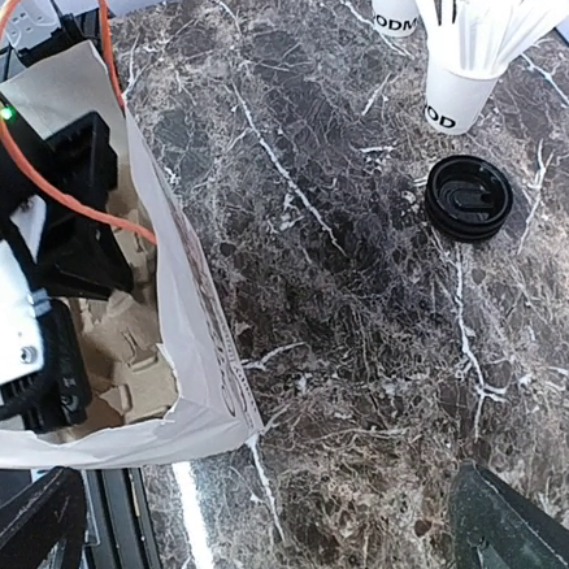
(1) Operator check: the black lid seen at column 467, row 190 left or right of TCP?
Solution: Right.
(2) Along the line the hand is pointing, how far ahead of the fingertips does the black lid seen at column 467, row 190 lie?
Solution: 35.3 cm.
